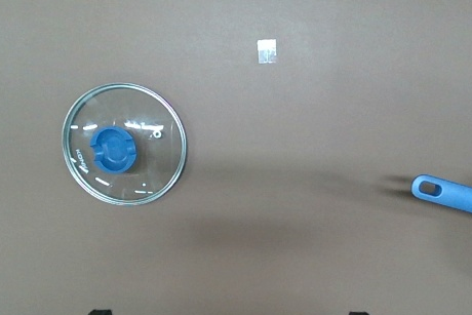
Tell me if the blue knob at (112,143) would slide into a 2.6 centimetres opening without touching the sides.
No

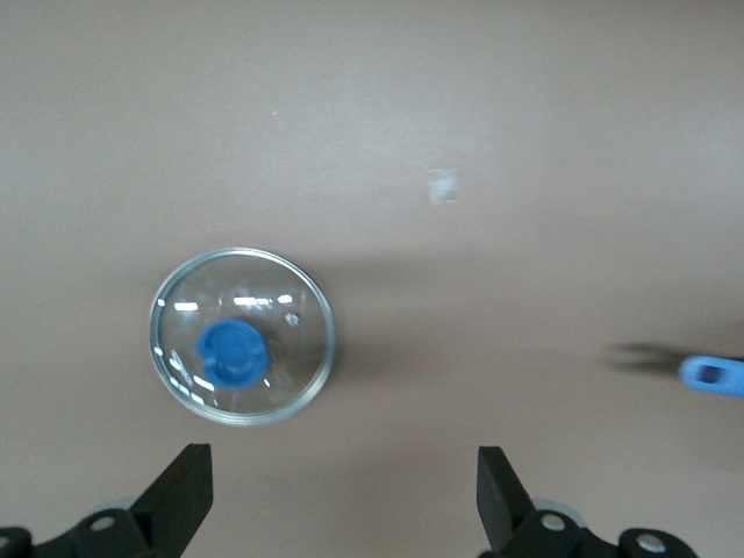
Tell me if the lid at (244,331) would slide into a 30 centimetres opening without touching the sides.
Yes

